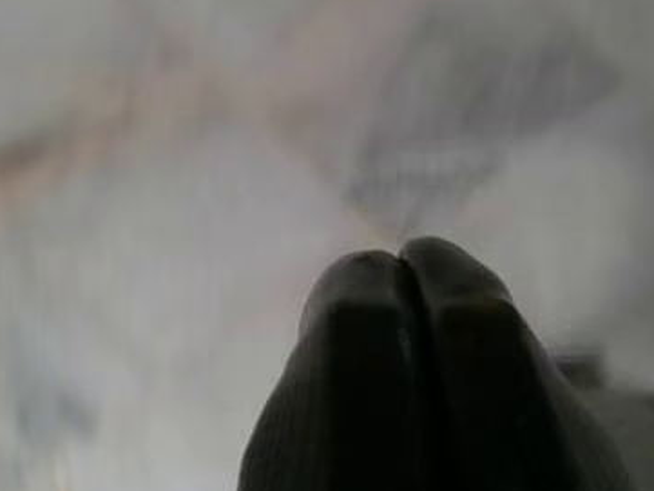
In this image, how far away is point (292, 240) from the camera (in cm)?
66.2

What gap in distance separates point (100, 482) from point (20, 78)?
1.306 ft

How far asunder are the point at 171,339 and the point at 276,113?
226 millimetres

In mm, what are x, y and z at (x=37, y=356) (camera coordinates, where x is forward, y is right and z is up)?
(686, -267, -102)

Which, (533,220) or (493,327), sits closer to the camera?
(493,327)

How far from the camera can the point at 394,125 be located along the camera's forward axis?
0.653 meters

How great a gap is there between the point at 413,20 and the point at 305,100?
0.122 metres

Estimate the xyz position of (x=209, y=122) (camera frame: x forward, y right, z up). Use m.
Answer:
(0.673, -0.107, 0.113)

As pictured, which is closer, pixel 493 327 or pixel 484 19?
pixel 493 327

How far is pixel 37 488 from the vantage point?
0.687 m

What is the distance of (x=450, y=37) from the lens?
0.652m

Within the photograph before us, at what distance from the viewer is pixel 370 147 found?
655 millimetres

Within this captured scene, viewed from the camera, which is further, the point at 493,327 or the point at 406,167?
the point at 406,167

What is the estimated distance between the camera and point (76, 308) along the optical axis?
68.2 cm

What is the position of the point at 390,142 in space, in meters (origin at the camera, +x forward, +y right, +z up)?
(0.654, 0.057, 0.092)

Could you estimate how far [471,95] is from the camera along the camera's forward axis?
2.123 ft

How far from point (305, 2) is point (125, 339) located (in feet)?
1.151

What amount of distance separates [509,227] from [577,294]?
0.082 metres

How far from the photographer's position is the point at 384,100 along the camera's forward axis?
25.78 inches

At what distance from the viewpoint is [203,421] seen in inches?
26.42
